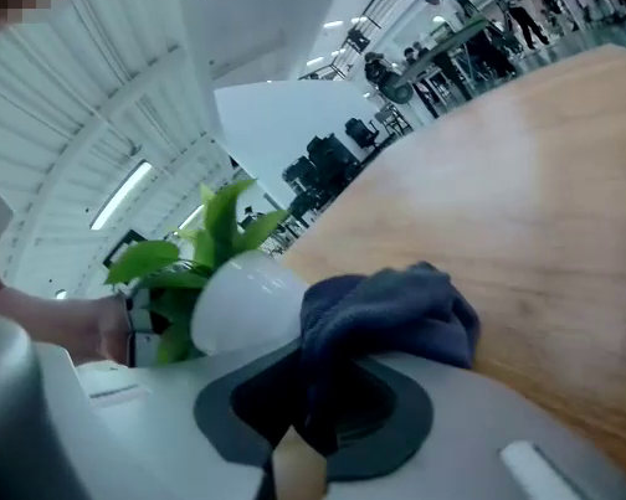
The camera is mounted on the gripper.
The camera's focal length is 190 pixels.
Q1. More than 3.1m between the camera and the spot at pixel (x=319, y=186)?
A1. No

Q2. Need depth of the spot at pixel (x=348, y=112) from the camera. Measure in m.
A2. ~4.213m

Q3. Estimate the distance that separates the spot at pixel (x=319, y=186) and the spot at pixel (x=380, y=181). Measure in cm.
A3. ~137.7cm

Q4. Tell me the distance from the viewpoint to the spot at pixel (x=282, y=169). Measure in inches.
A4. ~135.7in

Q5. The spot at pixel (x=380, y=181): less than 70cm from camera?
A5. Yes

